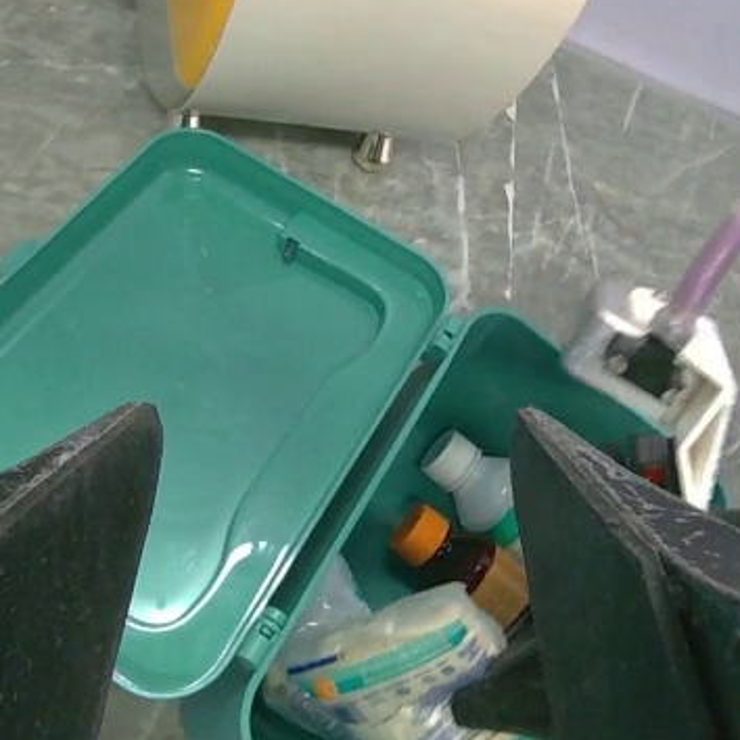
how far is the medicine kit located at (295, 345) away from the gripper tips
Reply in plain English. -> I estimate 21.3 centimeters.
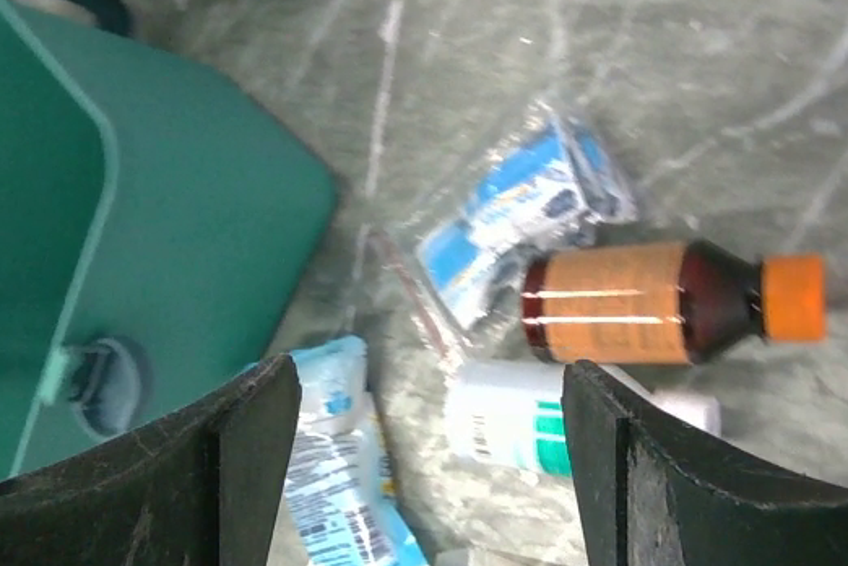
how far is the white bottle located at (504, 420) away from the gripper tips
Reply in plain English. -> I estimate 10.0 centimeters.
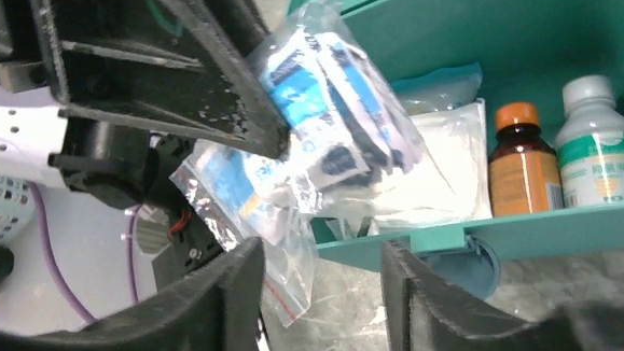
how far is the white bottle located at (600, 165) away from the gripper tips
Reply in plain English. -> I estimate 18.6 centimeters.
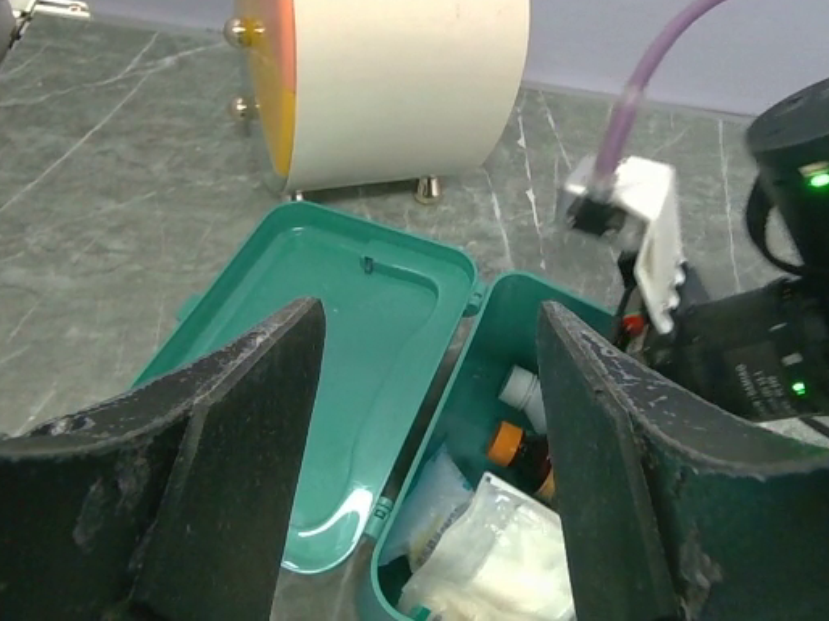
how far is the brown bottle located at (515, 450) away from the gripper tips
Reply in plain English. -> I estimate 31.5 centimeters.
